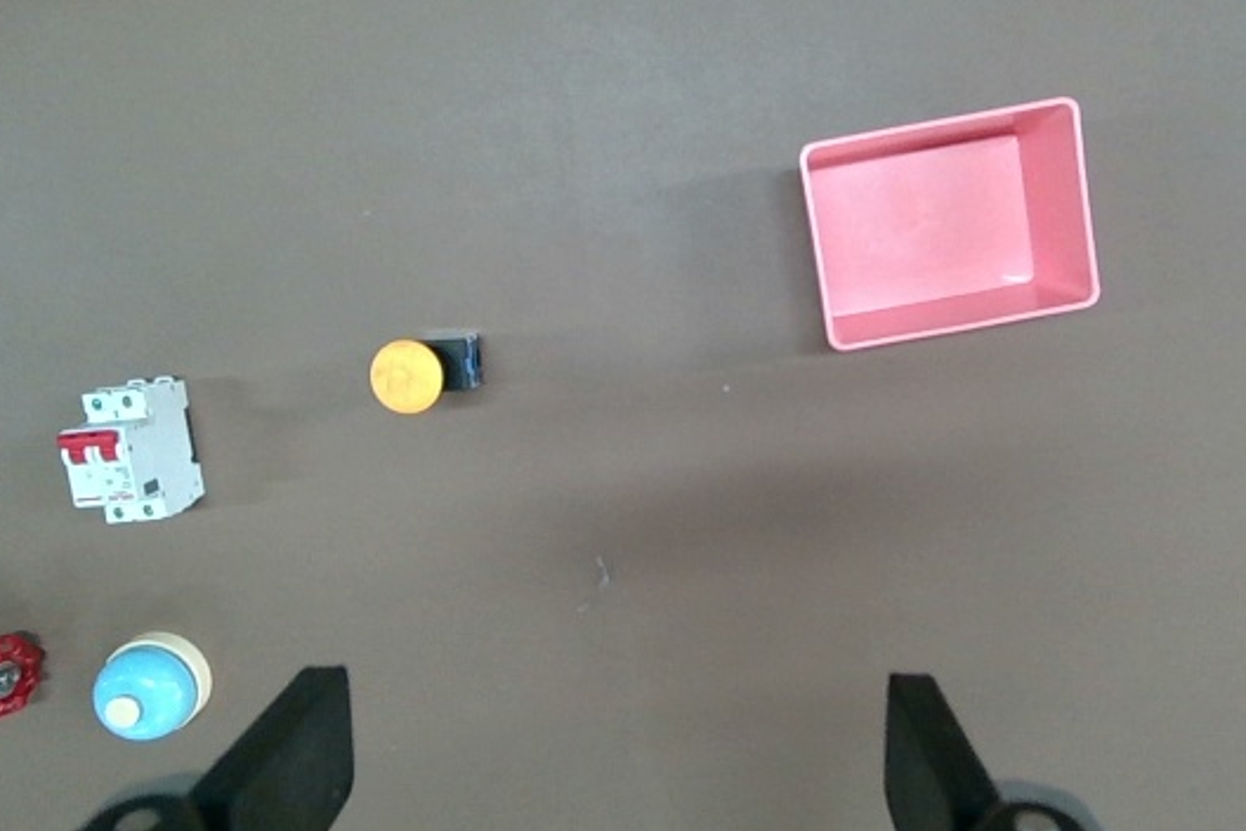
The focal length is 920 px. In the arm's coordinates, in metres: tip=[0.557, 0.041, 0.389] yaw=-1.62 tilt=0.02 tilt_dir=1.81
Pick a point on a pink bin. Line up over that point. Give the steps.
Pink bin: at (952, 220)
Going straight down, the gripper lands at: (677, 384)
Gap right in the picture ≈ 0.163 m
Gap up in the picture ≈ 0.096 m
Picture right, in the arm's axes = (cos(yaw), sin(yaw)) = (cos(-1.62), sin(-1.62)) = (-0.049, -0.999)
Picture up, in the arm's axes = (-sin(yaw), cos(yaw)) = (0.999, -0.049)
Move = gap right × picture right + gap up × picture up = 0.163 × (-0.049, -0.999) + 0.096 × (0.999, -0.049) = (0.088, -0.168) m
Target = tip + move = (0.557, 0.041) + (0.088, -0.168) = (0.645, -0.127) m
Distance to move = √(0.088² + (-0.168)²) = 0.190 m
Lined up before moving (within 0.02 m)? 0.190 ≥ 0.02, so no
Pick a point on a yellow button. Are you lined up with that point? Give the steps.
Yellow button: at (407, 367)
Going straight down, the gripper lands at: (677, 384)
Gap right in the picture ≈ -0.139 m
Gap up in the picture ≈ 0.022 m
Picture right, in the arm's axes = (cos(yaw), sin(yaw)) = (cos(-1.62), sin(-1.62)) = (-0.049, -0.999)
Picture up, in the arm's axes = (-sin(yaw), cos(yaw)) = (0.999, -0.049)
Move = gap right × picture right + gap up × picture up = -0.139 × (-0.049, -0.999) + 0.022 × (0.999, -0.049) = (0.029, 0.138) m
Target = tip + move = (0.557, 0.041) + (0.029, 0.138) = (0.586, 0.179) m
Distance to move = √(0.029² + 0.138²) = 0.141 m
Lined up (within 0.02 m)? 0.141 ≥ 0.02, so no
